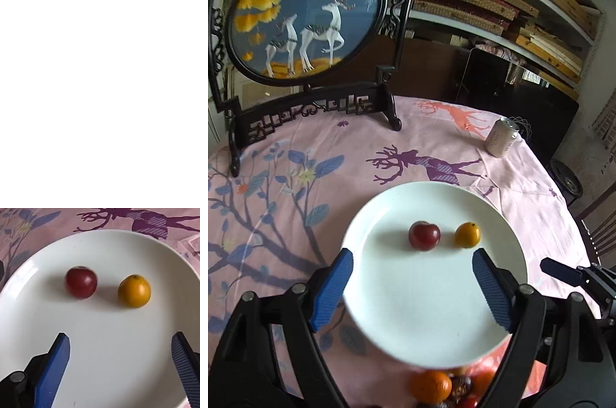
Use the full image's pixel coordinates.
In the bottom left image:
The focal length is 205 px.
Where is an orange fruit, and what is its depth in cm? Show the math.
Location: (134, 291)
Opposite edges: (117, 291), (151, 291)
Size in the image = 151 − 117 = 34 px
Physical size ≈ 3.7 cm
Depth = focal length × physical size ÷ size in the image = 205 × 3.7 ÷ 34 = 22.3 cm
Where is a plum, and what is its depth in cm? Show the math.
Location: (80, 282)
Opposite edges: (81, 266), (81, 299)
Size in the image = 299 − 266 = 33 px
Physical size ≈ 3.8 cm
Depth = focal length × physical size ÷ size in the image = 205 × 3.8 ÷ 33 = 23.6 cm
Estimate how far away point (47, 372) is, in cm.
8.1
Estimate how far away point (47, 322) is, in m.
0.24
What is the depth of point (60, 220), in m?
0.35
